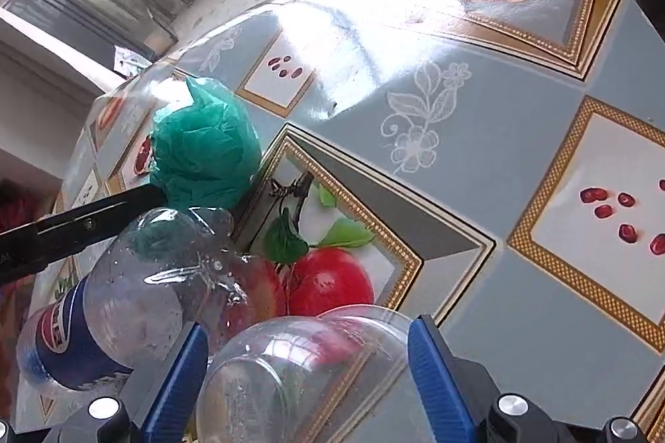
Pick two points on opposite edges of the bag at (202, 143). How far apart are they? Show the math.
Real size ≈ 5.5 cm
Opposite edges: (151, 141), (261, 146)
Size in pixels = √((261 − 151)² + (146 − 141)²) = 110 px
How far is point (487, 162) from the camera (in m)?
0.143
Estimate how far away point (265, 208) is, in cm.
20.8
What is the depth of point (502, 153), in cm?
14.0
